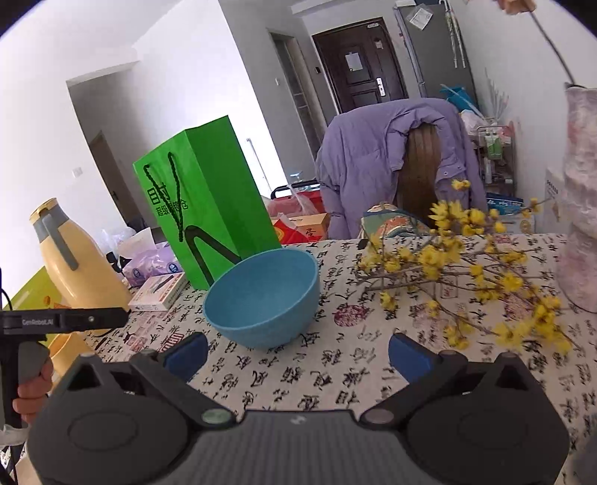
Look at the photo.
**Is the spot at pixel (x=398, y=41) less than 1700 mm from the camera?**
No.

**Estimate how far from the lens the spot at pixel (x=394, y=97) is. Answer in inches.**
About 139.2 in.

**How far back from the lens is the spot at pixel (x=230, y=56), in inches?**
About 78.7 in.

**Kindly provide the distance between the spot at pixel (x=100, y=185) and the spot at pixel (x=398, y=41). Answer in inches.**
About 172.3 in.

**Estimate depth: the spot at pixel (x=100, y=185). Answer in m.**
About 2.212 m.

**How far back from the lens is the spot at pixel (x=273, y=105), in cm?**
About 250.8 cm.

